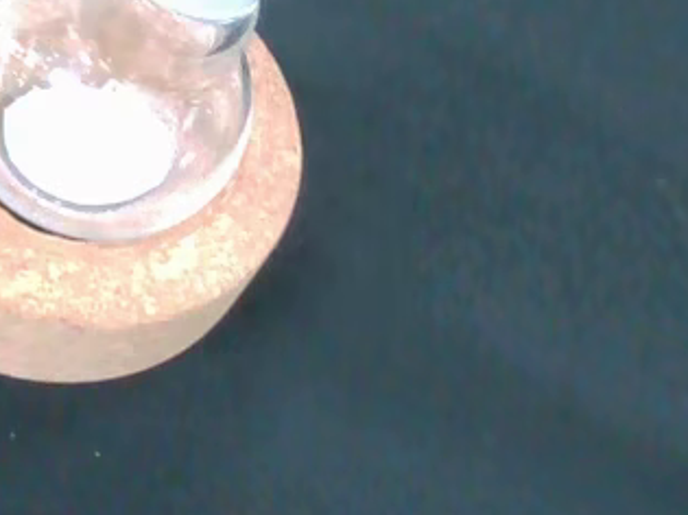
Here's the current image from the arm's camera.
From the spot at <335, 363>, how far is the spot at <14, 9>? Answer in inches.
Approx. 3.7in
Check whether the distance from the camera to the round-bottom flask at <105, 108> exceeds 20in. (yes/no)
No
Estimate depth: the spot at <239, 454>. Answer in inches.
Approx. 10.0in
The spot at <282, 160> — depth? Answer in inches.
Approx. 9.7in
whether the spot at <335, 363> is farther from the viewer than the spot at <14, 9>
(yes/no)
Yes
